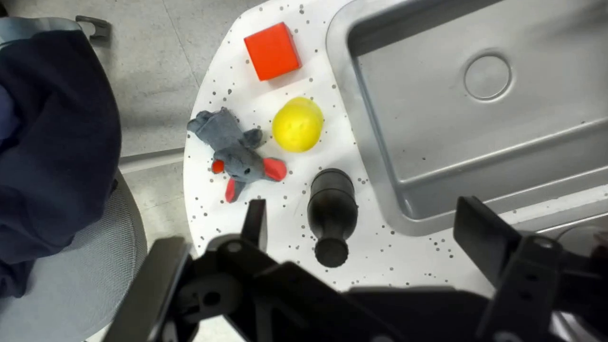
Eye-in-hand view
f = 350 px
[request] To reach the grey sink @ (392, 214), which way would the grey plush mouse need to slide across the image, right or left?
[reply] right
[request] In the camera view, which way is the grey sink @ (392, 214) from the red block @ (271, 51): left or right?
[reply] right
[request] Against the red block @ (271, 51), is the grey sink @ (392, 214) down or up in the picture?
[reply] down
